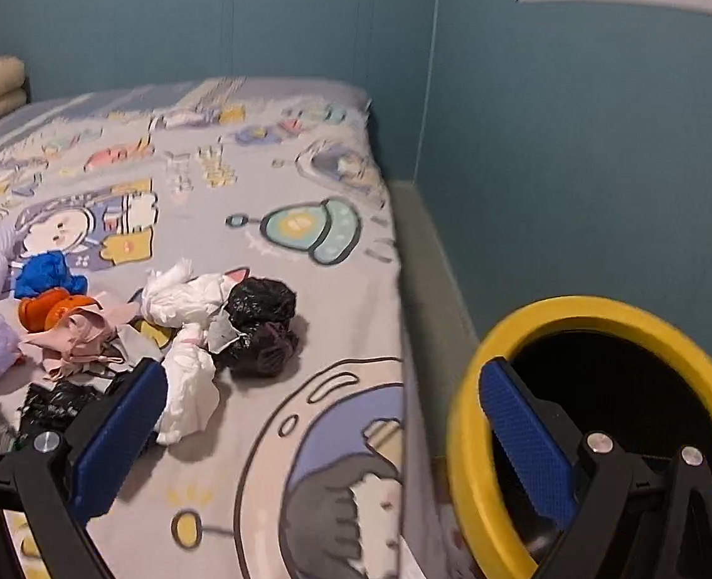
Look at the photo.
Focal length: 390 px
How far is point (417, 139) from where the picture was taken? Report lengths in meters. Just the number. 1.666
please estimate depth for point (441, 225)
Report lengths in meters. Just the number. 1.377
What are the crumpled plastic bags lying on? the bed
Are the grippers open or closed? open
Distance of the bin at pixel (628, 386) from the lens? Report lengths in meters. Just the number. 0.286
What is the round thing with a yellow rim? a bin
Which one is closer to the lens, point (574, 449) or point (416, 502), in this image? point (574, 449)
